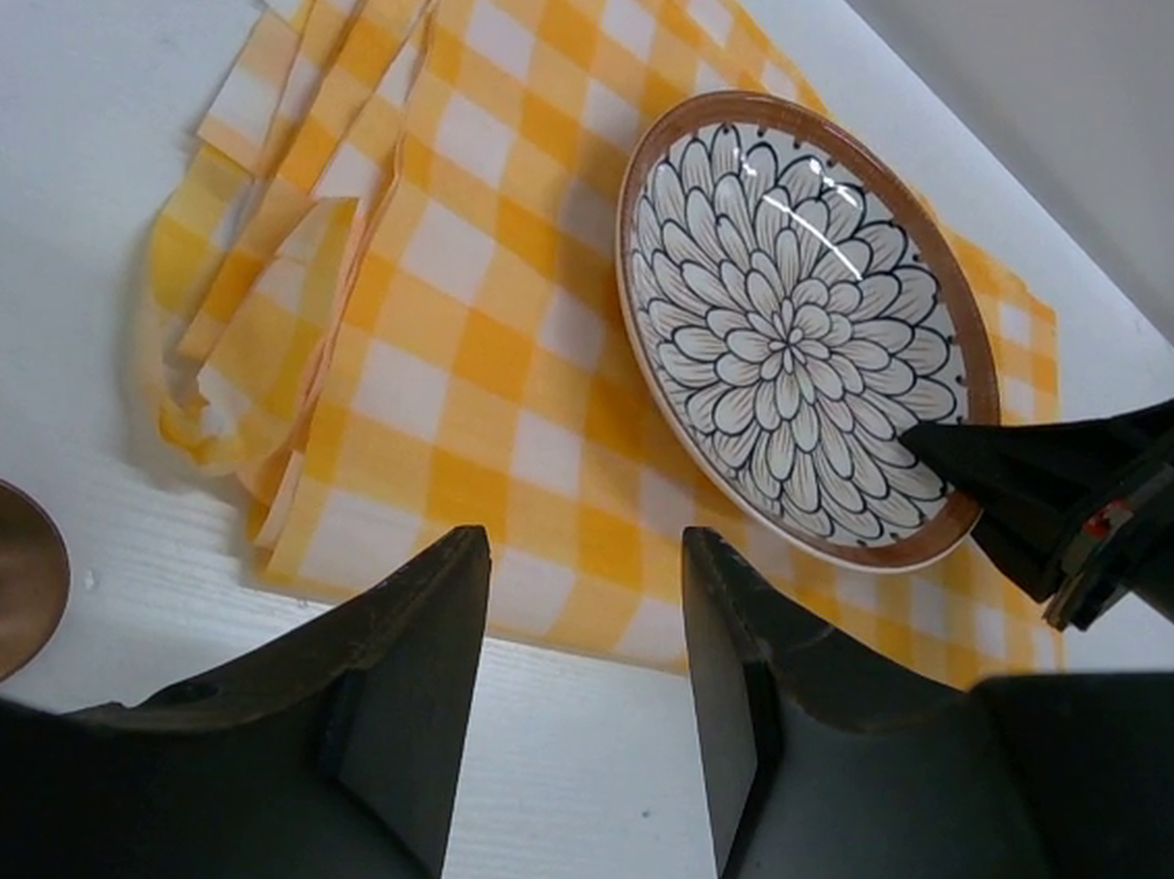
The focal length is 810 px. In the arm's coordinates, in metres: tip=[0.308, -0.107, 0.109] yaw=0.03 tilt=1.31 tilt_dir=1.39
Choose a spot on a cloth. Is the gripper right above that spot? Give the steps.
Cloth: at (380, 330)
Where the gripper would land: (376, 614)
Gap right in the picture ≈ -0.012 m
Gap up in the picture ≈ 0.079 m
Picture right, in the arm's axes = (cos(yaw), sin(yaw)) = (cos(0.03), sin(0.03)) = (1.000, 0.030)
Picture up, in the arm's axes = (-sin(yaw), cos(yaw)) = (-0.030, 1.000)
Move = gap right × picture right + gap up × picture up = -0.012 × (1.000, 0.030) + 0.079 × (-0.030, 1.000) = (-0.014, 0.079) m
Goal = tip + move = (0.308, -0.107) + (-0.014, 0.079) = (0.294, -0.028) m
Length of the move = √((-0.014)² + 0.079²) = 0.080 m
Lined up (within 0.02 m)? 0.080 ≥ 0.02, so no
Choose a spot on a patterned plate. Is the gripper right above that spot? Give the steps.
Patterned plate: at (799, 307)
Where the gripper would land: (376, 614)
Gap right in the picture ≈ 0.180 m
Gap up in the picture ≈ 0.154 m
Picture right, in the arm's axes = (cos(yaw), sin(yaw)) = (cos(0.03), sin(0.03)) = (1.000, 0.030)
Picture up, in the arm's axes = (-sin(yaw), cos(yaw)) = (-0.030, 1.000)
Move = gap right × picture right + gap up × picture up = 0.180 × (1.000, 0.030) + 0.154 × (-0.030, 1.000) = (0.175, 0.159) m
Goal = tip + move = (0.308, -0.107) + (0.175, 0.159) = (0.483, 0.052) m
Length of the move = √(0.175² + 0.159²) = 0.236 m
Lined up (within 0.02 m)? 0.236 ≥ 0.02, so no
